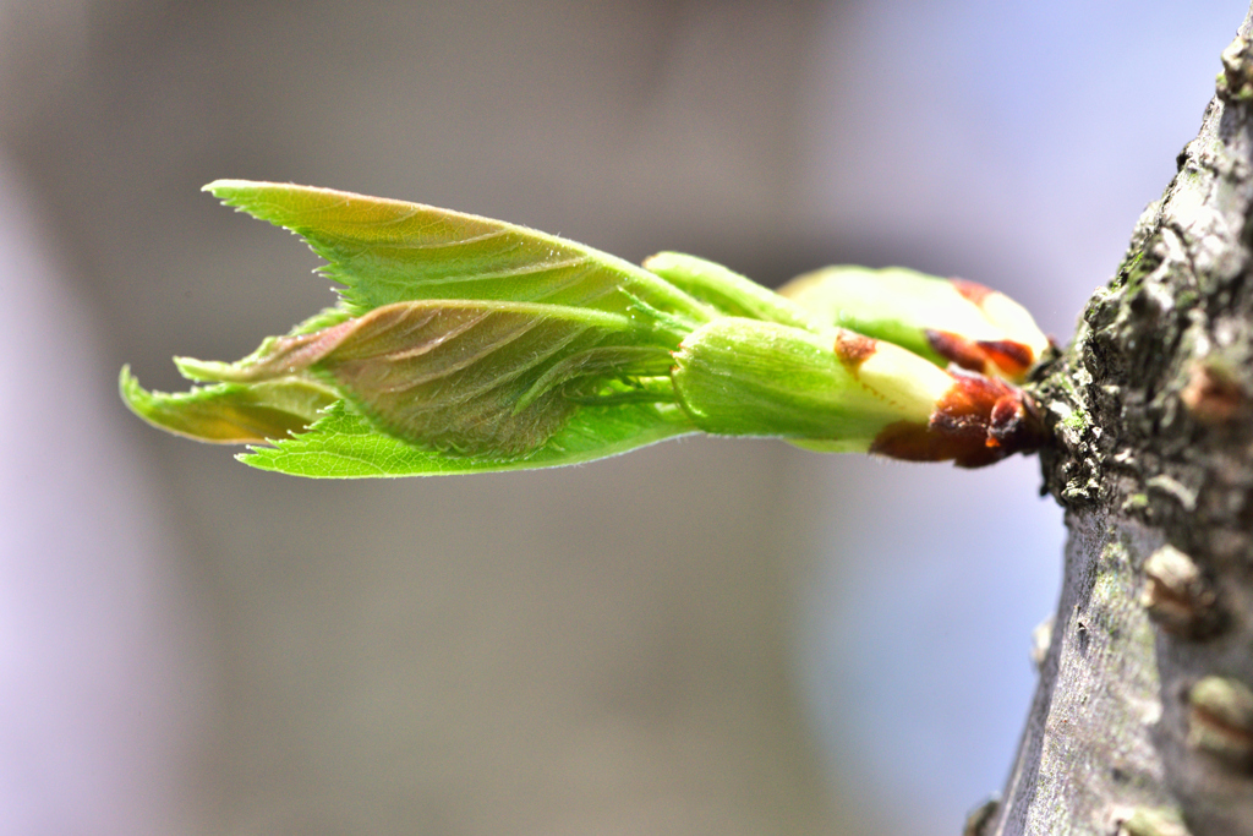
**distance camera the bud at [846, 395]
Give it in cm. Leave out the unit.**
3.7

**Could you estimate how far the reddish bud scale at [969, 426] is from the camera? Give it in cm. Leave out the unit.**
3.7

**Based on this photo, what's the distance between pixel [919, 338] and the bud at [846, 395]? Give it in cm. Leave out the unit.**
0.6

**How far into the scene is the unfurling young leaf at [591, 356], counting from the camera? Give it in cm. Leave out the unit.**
3.7

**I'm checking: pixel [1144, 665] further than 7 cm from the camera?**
Nope.

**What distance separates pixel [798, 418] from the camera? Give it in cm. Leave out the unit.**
3.7

